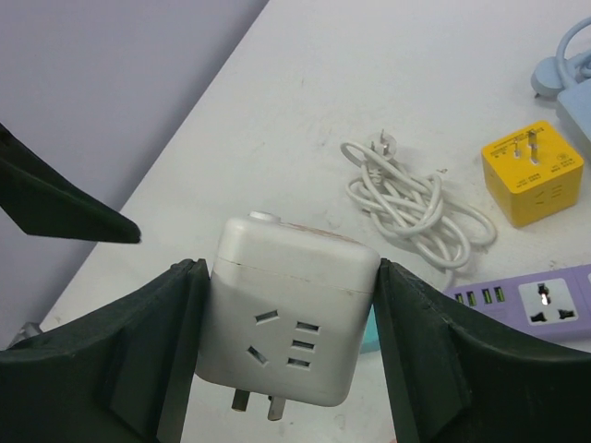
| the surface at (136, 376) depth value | 3.3 in |
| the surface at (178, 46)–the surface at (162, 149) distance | 6.9 in |
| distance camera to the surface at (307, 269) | 5.4 in |
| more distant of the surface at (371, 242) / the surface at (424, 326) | the surface at (371, 242) |
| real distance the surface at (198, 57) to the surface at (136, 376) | 27.7 in |
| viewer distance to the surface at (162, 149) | 27.7 in |
